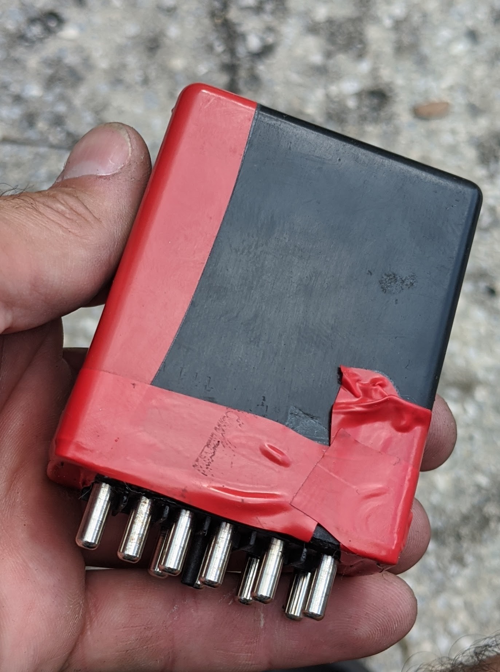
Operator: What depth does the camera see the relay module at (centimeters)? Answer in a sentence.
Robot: The relay module lies at roughly 20 cm from the camera.
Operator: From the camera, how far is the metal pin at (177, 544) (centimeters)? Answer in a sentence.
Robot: The estimated depth of the metal pin at (177, 544) from the camera is 20 cm.
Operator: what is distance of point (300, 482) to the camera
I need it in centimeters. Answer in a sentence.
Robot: The camera depth at point (300, 482) is 19 cm.
